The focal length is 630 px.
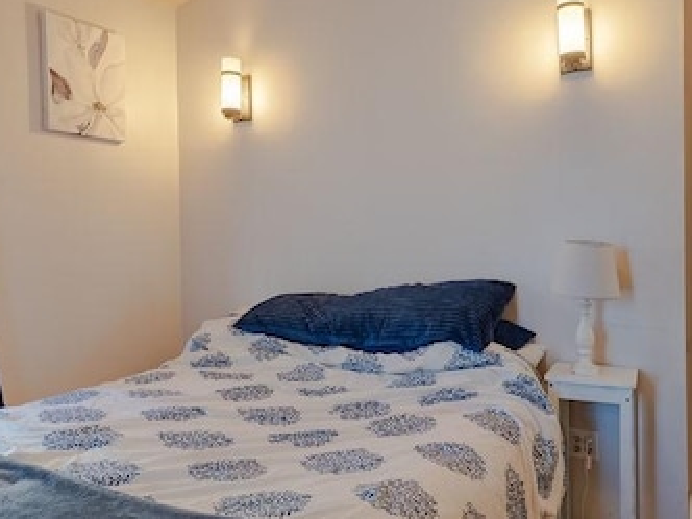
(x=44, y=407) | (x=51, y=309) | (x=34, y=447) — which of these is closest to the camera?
(x=34, y=447)

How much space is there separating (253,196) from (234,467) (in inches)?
77.3

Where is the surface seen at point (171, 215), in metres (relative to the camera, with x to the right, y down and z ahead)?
(-0.93, -0.24, 3.47)

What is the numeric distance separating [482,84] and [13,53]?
76.3 inches

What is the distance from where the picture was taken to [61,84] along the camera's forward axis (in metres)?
2.84

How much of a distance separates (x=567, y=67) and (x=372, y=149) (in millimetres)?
905

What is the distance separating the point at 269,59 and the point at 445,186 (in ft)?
3.76

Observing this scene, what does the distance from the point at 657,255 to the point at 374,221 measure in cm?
118

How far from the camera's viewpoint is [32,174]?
2766 mm

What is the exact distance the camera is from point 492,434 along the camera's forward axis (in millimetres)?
1617

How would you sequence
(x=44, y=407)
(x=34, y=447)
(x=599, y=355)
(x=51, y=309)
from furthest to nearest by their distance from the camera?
(x=51, y=309) > (x=599, y=355) > (x=44, y=407) > (x=34, y=447)

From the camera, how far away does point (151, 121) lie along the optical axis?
3323 mm

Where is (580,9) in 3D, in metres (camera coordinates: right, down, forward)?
(0.84, -0.89, 2.22)

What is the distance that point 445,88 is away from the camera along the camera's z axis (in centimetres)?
263

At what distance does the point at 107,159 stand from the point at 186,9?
0.96 metres

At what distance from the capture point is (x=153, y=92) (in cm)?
334

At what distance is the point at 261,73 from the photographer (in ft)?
10.4

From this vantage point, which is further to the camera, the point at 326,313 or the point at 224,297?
the point at 224,297

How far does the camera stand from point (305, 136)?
303cm

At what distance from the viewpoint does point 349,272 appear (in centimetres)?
291

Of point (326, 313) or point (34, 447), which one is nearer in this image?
point (34, 447)

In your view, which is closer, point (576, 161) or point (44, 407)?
point (44, 407)

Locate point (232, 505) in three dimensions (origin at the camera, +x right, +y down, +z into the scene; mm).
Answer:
(-211, 462, 1196)
